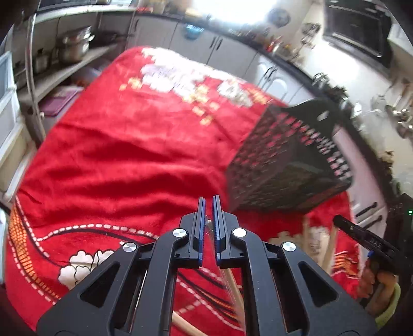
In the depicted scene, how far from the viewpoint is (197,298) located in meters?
0.12

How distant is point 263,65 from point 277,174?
4.672ft

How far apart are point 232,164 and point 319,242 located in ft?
0.75

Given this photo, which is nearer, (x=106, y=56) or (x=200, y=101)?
(x=200, y=101)

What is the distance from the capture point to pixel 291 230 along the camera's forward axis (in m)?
0.21

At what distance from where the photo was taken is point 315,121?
167mm

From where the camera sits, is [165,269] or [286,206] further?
[286,206]

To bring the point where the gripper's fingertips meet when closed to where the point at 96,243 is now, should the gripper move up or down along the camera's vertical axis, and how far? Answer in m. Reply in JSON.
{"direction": "down", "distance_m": 0.040}

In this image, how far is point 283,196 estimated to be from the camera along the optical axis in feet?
0.59

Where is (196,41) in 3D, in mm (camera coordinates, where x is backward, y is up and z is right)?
(-1151, 1139, -87)

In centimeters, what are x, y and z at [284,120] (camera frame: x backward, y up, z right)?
(-13.2, 4.2, 7.3)

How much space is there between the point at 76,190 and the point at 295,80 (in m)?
1.13

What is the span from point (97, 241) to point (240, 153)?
19.4 cm

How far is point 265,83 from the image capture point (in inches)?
43.61

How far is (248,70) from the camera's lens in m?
1.39

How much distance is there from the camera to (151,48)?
1.330ft

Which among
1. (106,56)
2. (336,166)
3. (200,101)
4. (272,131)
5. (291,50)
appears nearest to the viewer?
(272,131)

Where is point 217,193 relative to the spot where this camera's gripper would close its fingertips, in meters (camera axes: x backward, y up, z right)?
(-0.067, -0.001, 0.015)

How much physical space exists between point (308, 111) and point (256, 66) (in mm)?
1462

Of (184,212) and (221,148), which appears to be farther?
(221,148)

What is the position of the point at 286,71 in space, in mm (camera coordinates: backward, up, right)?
(-856, 643, 557)

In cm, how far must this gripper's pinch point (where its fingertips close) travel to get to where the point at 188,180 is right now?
6.6

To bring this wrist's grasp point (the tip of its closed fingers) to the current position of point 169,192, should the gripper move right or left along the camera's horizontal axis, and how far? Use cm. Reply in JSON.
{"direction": "left", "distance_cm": 4.2}

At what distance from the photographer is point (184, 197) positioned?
18.1 centimetres

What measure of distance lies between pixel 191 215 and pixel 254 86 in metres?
0.56

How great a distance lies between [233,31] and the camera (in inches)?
54.79

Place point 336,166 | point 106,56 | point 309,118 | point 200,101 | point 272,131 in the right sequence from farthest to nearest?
point 106,56 → point 200,101 → point 336,166 → point 309,118 → point 272,131
